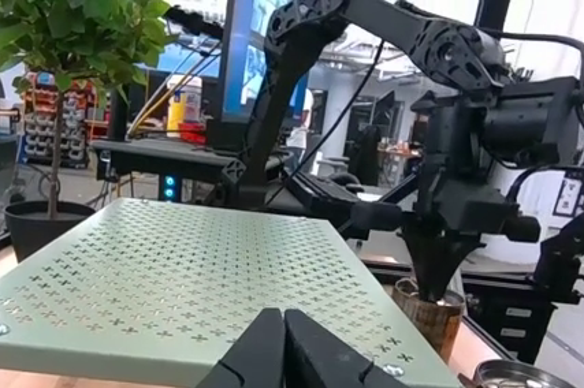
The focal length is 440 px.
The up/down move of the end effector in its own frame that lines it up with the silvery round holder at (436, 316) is 0.181 m down.
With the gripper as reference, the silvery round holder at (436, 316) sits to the right.
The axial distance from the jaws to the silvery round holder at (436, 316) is 0.339 m.
